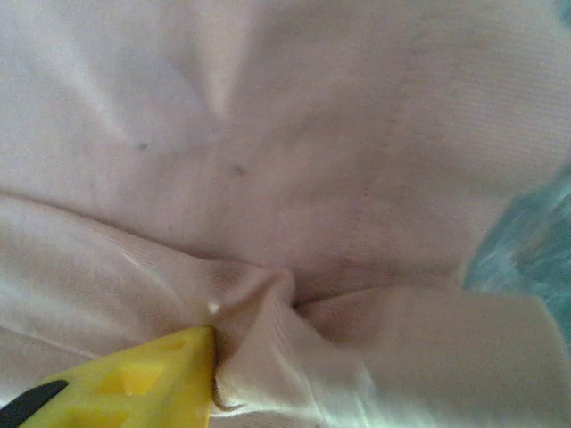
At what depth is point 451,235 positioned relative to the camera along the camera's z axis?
0.083 m

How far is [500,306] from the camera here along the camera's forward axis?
8.1cm

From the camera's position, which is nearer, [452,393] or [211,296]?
[452,393]

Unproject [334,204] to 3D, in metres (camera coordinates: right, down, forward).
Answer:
(0.011, -0.002, 0.082)

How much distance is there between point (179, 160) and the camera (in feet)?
0.261

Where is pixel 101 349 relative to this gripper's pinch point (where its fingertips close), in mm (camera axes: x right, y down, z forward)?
(-52, 3, 2)

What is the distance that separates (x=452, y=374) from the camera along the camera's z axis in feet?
0.223

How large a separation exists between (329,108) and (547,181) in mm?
53

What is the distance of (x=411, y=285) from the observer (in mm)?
88

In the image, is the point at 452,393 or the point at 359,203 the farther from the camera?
the point at 359,203

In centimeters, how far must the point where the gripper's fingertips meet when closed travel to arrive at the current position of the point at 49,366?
6.9

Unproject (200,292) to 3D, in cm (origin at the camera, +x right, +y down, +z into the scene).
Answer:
(-2.2, 2.0, 8.7)

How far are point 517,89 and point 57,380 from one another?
0.351 feet

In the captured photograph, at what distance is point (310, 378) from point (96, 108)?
0.077 metres

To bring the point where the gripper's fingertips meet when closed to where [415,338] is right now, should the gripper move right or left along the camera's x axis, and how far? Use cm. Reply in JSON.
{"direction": "right", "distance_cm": 2.7}

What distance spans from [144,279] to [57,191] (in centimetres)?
3.0

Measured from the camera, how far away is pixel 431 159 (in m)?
0.077

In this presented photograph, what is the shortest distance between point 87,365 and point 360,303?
0.062 m

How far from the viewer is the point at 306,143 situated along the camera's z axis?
3.03 inches

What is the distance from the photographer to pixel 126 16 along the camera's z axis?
0.073 metres

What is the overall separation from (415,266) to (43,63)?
0.319ft

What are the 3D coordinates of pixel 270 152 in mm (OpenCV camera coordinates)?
(-4, -13, 78)

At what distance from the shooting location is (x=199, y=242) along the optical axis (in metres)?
0.085
